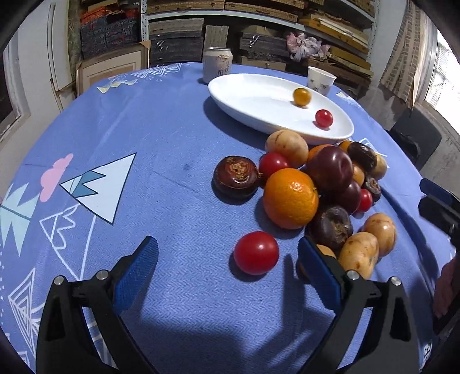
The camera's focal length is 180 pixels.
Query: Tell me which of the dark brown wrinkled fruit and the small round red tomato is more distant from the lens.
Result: dark brown wrinkled fruit
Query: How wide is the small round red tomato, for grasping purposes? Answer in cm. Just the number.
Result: 2.9
